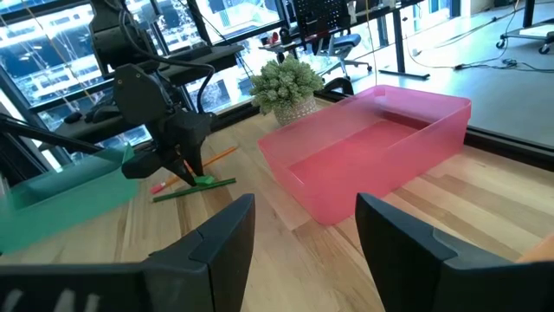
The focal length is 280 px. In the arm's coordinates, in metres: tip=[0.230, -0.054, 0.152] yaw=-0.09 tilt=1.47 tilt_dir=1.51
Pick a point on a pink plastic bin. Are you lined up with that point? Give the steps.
Pink plastic bin: at (357, 148)
Going straight down, the gripper lands: below the picture
Offset right in the picture ≈ 0.074 m
Offset up in the picture ≈ 0.338 m
Picture right, in the arm's axes = (cos(yaw), sin(yaw)) = (cos(-0.09), sin(-0.09)) = (0.996, -0.090)
Picture up, in the arm's axes = (-sin(yaw), cos(yaw)) = (0.090, 0.996)
Move = offset right · picture right + offset up · picture up = 0.074 · (0.996, -0.090) + 0.338 · (0.090, 0.996) = (0.104, 0.330) m
Target = tip + move = (0.230, -0.054) + (0.104, 0.330) = (0.334, 0.276) m
Distance to move = √(0.104² + 0.330²) = 0.346 m
Lined up (within 0.02 m)? 0.346 ≥ 0.02, so no
